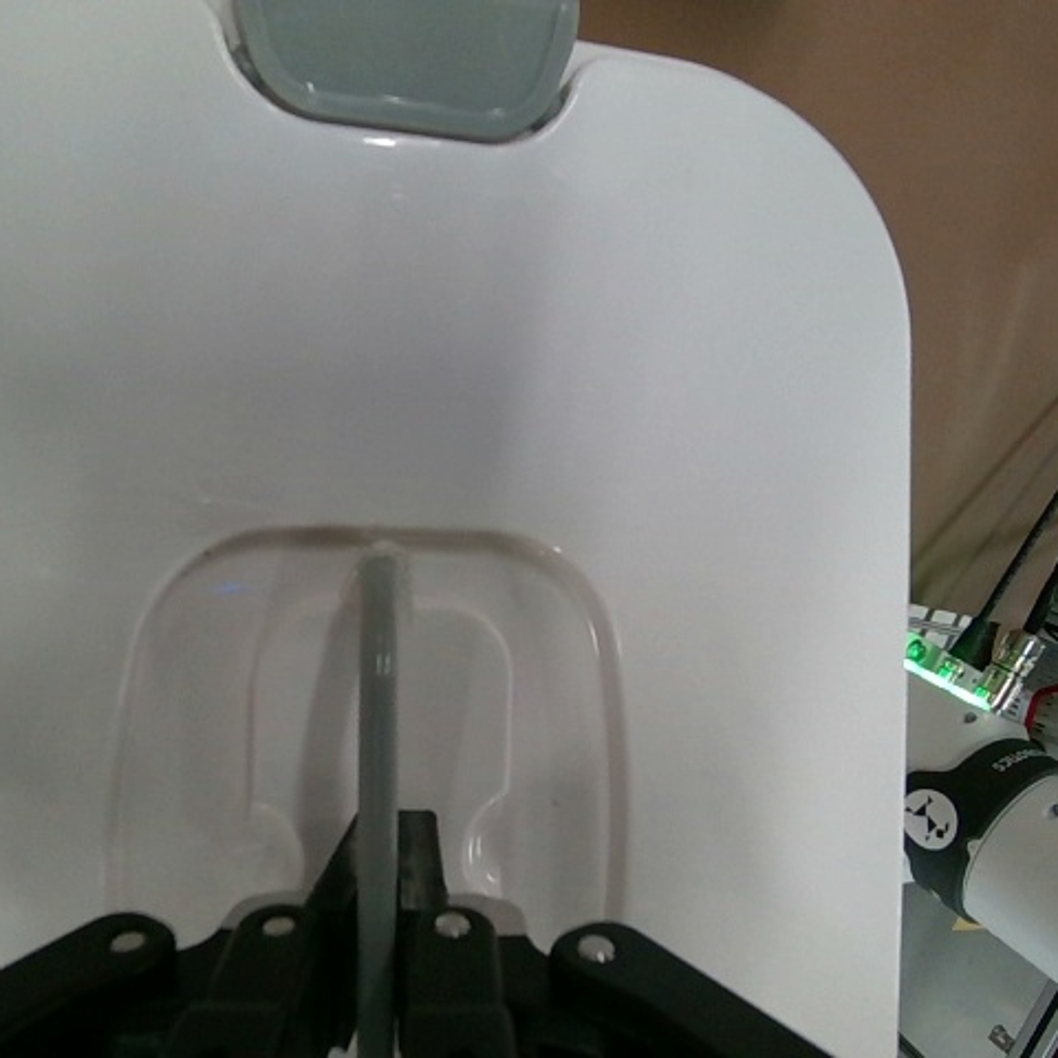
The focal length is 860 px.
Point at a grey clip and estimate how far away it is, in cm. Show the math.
Location: (404, 34)
Edge pixels: (247, 71), (563, 71)
Apparent span = 563 - 247 = 316 px
True span: about 6.5 cm
Depth = focal length * true span / apparent span = 860 * 6.5 / 316 = 17.7 cm
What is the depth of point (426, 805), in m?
0.19
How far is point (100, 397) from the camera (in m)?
0.18
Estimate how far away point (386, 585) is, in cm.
16.3
